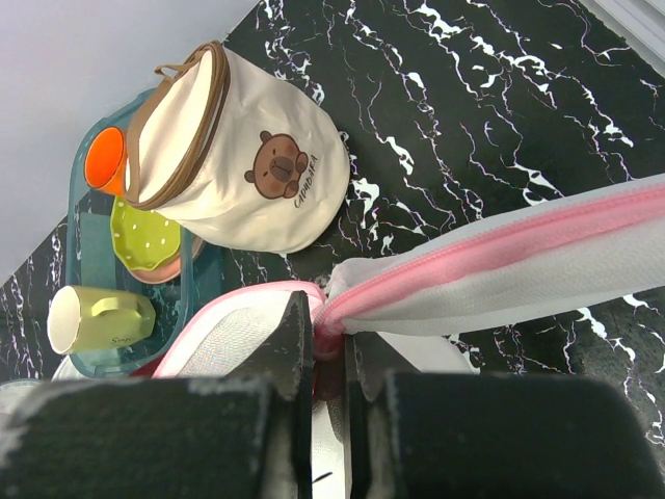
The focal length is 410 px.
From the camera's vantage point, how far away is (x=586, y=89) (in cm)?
35.0

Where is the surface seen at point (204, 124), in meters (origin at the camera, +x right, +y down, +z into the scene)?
(-0.102, -0.100, 0.313)

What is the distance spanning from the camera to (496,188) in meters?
0.377

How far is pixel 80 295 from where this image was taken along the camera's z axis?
495 mm

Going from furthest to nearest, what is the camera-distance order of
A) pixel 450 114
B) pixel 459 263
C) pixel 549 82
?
pixel 450 114 → pixel 549 82 → pixel 459 263

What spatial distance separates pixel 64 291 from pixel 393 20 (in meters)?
0.517

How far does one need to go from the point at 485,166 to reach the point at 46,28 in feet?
1.800

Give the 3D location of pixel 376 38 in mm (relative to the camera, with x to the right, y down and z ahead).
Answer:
(46, -249, 469)

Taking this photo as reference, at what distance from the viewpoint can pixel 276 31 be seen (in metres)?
0.554

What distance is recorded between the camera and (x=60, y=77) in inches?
21.72

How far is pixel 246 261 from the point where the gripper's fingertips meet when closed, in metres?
0.386

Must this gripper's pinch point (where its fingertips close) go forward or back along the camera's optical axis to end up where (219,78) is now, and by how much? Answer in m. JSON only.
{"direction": "forward", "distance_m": 0.176}

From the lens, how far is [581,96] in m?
0.352

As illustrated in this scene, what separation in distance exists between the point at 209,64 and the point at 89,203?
0.396 m

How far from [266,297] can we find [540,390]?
18.5 centimetres

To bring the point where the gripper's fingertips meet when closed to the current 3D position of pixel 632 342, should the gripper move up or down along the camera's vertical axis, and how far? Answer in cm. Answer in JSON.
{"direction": "down", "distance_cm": 4.9}

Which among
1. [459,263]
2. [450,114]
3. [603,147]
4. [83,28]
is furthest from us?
[83,28]

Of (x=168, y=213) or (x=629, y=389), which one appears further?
(x=168, y=213)

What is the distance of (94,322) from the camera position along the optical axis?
1.620ft

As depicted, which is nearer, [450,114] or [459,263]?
[459,263]

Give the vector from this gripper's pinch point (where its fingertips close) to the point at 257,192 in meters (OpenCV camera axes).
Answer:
(-0.072, -0.077, 0.231)

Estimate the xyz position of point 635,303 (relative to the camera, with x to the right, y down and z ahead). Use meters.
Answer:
(0.232, 0.038, 0.312)

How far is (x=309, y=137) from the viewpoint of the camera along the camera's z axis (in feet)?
1.338

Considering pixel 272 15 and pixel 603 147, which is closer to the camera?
pixel 603 147

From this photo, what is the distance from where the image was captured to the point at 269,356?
93mm

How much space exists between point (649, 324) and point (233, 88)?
0.380 meters

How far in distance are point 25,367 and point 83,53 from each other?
58.5 cm
